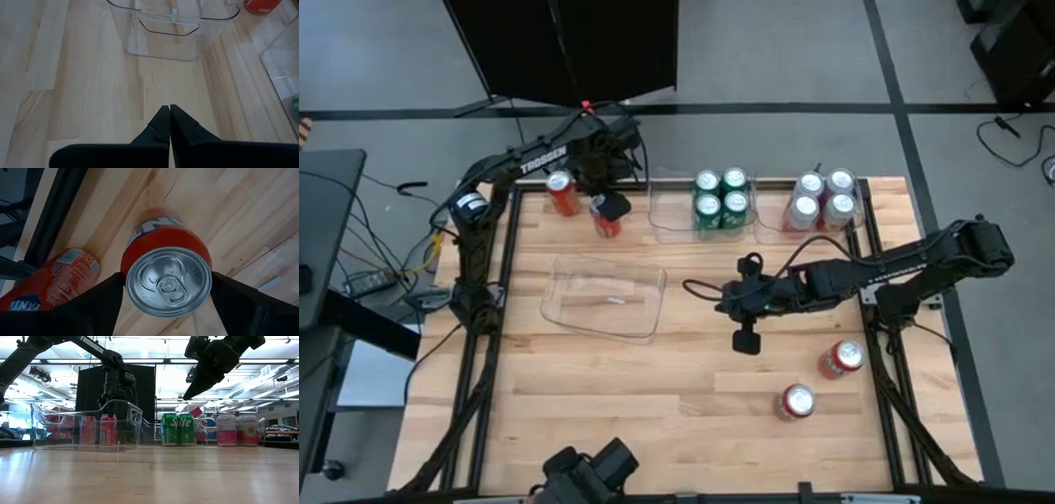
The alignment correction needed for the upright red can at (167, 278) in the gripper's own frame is 0.001 meters right and 0.007 meters up.
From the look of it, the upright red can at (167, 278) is 0.098 meters from the camera.
